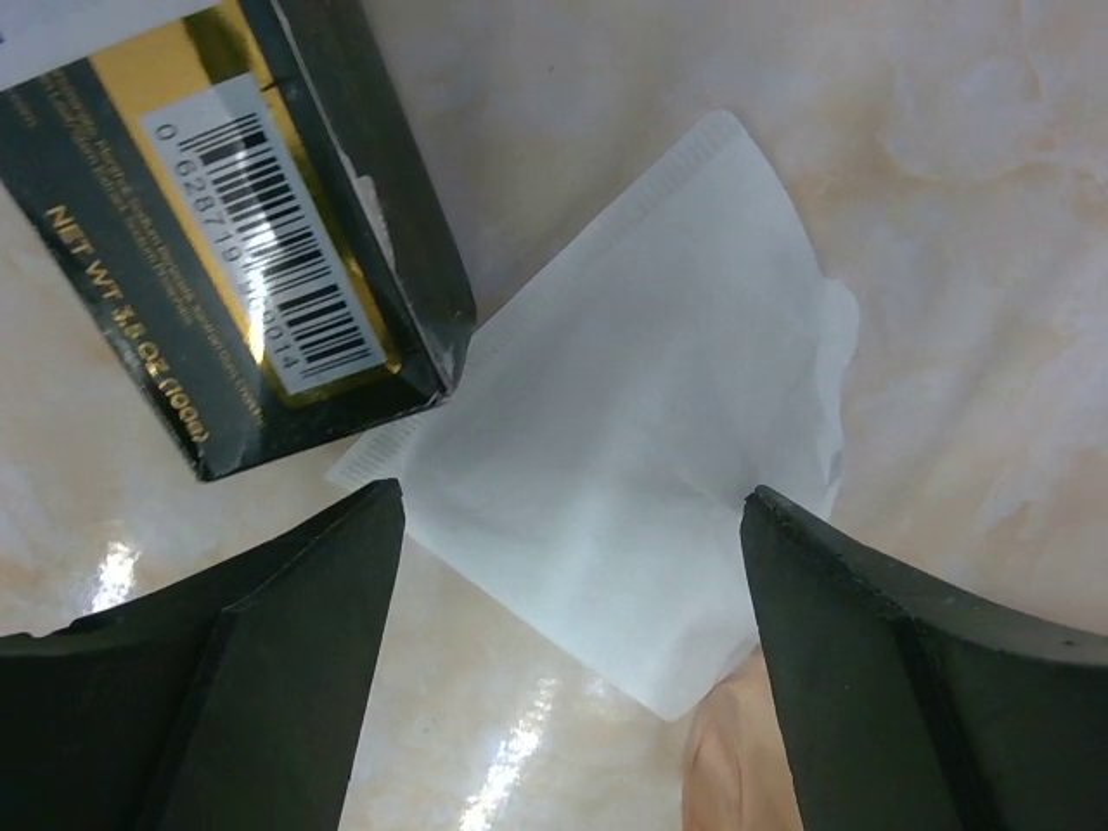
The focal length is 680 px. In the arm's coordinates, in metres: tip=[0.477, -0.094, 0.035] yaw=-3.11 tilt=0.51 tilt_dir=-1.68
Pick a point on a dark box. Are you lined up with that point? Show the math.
Dark box: pixel (217, 173)
Where the gripper would land: (564, 487)
Error right in the image: about -0.051 m
Error up in the image: about 0.070 m
Image right, in the arm's axes = (cos(yaw), sin(yaw)) = (cos(-3.11), sin(-3.11)) = (-1.000, -0.032)
Image up, in the arm's axes = (-sin(yaw), cos(yaw)) = (0.032, -1.000)
Move = error right * image right + error up * image up = -0.051 * (-1.000, -0.032) + 0.070 * (0.032, -1.000) = (0.053, -0.068) m
New position = tip + move = (0.477, -0.094) + (0.053, -0.068) = (0.530, -0.162) m
Length of the move = sqrt(0.053^2 + (-0.068)^2) = 0.086 m
Lined up (within 0.02 m)? 0.086 >= 0.02, so no
